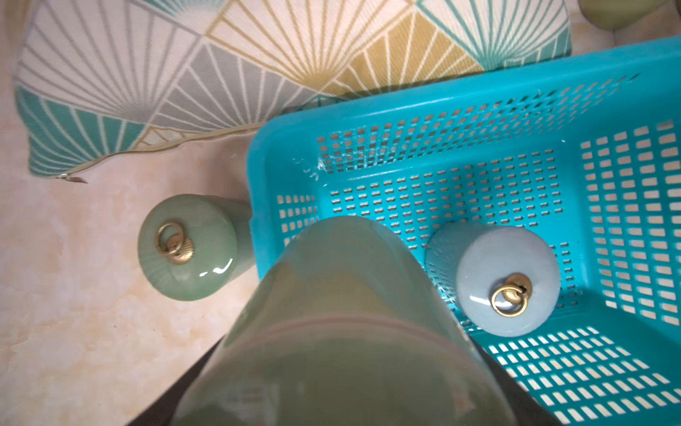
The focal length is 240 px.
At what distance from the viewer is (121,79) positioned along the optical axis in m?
0.146

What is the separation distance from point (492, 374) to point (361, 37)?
0.550 ft

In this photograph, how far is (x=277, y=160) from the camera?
7.18 inches

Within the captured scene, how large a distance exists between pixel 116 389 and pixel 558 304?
520mm

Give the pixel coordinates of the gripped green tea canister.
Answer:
(342, 313)

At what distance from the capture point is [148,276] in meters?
0.189

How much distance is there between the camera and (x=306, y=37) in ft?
0.471

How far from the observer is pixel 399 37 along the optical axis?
0.149 meters

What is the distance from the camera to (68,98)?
0.483 ft

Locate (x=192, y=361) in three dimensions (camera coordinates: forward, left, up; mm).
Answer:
(278, 176, -164)

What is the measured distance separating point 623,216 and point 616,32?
200 millimetres

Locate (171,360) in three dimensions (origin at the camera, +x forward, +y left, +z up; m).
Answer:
(0.279, 0.201, -0.164)

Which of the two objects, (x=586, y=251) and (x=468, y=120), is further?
(x=586, y=251)

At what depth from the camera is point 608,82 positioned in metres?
0.182

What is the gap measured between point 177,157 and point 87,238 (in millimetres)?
139

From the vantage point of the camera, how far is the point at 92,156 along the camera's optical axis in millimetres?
180

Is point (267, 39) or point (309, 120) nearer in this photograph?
point (267, 39)

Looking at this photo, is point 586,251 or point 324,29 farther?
point 586,251
